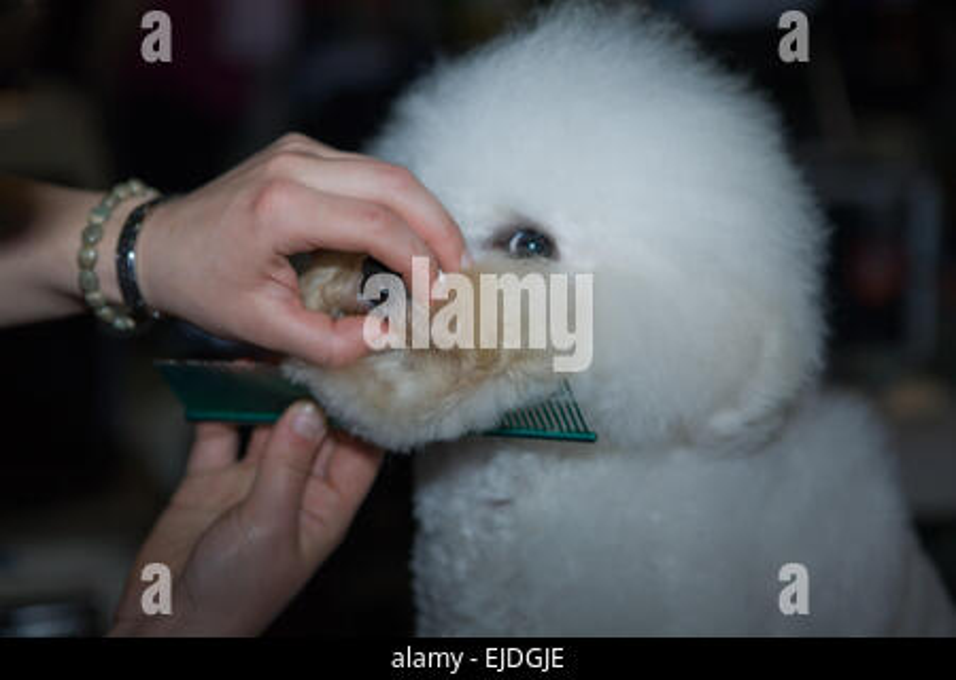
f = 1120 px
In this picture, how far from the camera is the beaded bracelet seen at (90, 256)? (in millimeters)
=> Around 469 mm.
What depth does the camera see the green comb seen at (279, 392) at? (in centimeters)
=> Around 47.2 cm.
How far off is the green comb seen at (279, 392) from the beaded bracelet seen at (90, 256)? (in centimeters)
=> Around 9.7 cm.
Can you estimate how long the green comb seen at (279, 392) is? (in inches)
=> Around 7.3 in.
